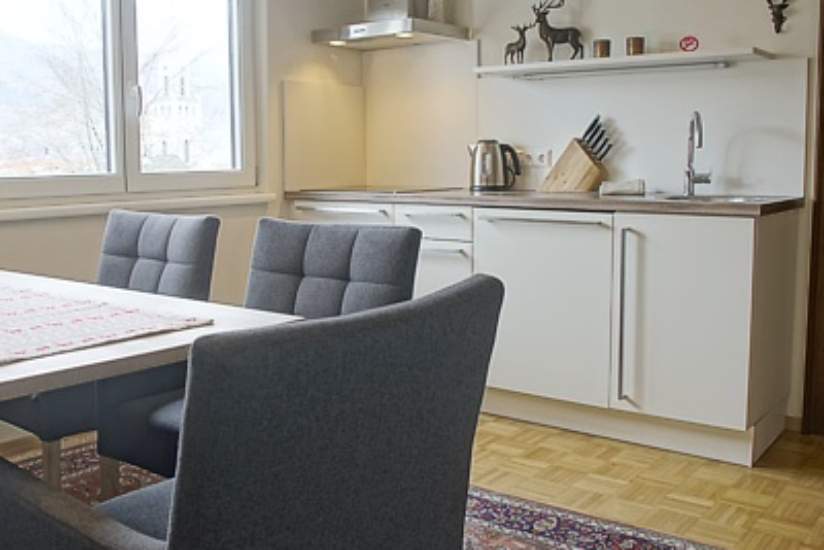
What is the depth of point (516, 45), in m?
3.65
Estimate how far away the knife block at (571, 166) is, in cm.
359.7
